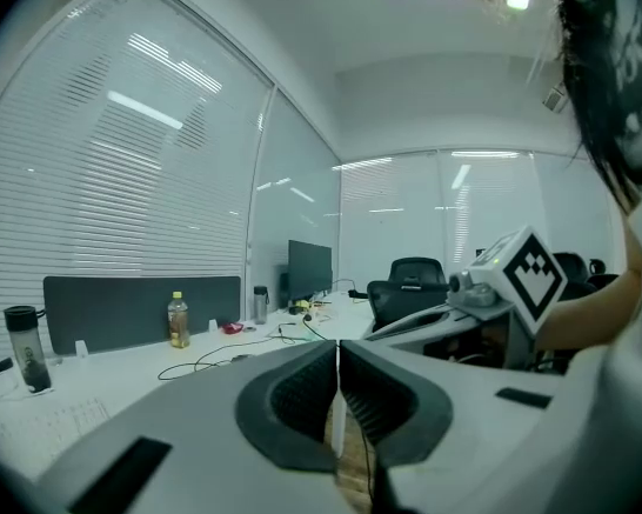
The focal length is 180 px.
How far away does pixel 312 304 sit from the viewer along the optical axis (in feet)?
4.364

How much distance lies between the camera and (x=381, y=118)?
186.8 cm

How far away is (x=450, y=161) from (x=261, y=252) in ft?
6.930

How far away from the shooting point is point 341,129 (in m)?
2.111

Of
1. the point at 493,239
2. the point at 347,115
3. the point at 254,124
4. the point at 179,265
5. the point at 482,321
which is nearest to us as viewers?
the point at 482,321

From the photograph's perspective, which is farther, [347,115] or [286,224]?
[347,115]

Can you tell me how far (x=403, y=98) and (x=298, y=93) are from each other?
1549mm

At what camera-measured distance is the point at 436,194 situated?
5.221 ft

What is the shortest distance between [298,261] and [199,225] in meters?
0.599

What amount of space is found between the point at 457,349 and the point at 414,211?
1907mm

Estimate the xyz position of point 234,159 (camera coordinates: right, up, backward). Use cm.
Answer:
(-47.7, 52.4, -84.3)

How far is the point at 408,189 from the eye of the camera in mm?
1734

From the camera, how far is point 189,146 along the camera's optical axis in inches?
24.55

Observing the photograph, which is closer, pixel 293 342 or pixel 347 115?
pixel 293 342

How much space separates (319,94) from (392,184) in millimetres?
1352

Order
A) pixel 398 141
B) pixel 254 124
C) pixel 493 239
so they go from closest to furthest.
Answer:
1. pixel 254 124
2. pixel 493 239
3. pixel 398 141

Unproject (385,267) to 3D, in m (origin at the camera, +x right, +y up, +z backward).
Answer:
(0.690, -0.118, -1.833)

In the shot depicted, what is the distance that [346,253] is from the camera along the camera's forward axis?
2.043 meters

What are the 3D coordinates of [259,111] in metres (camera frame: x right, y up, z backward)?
(-0.424, 0.952, -0.936)

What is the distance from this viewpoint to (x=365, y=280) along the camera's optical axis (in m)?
1.926

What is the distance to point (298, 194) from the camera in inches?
53.48

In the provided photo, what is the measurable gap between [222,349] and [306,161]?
1481 millimetres
